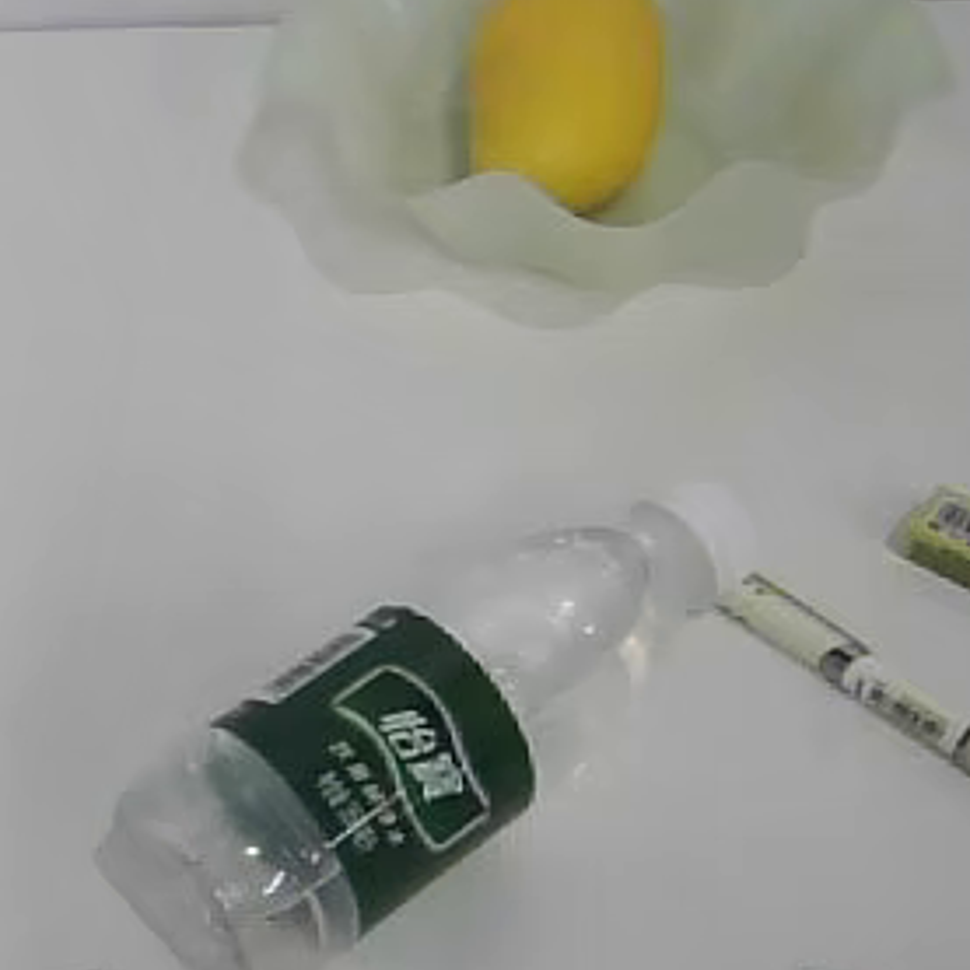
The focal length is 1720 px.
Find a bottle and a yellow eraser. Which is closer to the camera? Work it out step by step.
Bottle: at (393, 751), depth ≈ 37.0 cm
Yellow eraser: at (954, 534), depth ≈ 47.1 cm
Depths: 37.0 < 47.1
Answer: bottle
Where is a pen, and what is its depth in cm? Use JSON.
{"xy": [761, 604], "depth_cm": 46.1}
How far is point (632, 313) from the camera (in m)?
0.55
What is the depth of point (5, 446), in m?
0.51
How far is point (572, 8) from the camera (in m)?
0.55
